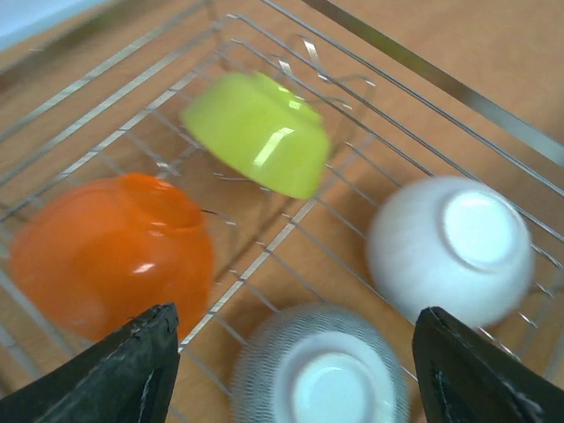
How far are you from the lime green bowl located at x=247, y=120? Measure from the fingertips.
0.16 m

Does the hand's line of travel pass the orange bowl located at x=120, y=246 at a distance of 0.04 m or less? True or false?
false

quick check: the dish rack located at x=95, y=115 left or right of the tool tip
left

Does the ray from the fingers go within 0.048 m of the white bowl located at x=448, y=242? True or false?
false

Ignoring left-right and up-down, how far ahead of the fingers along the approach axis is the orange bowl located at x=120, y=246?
0.08 m

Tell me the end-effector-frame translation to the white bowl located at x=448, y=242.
right: 0.09 m, down: 0.05 m and forward: 0.12 m

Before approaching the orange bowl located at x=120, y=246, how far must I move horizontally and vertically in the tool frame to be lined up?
left: 0.09 m and down: 0.03 m

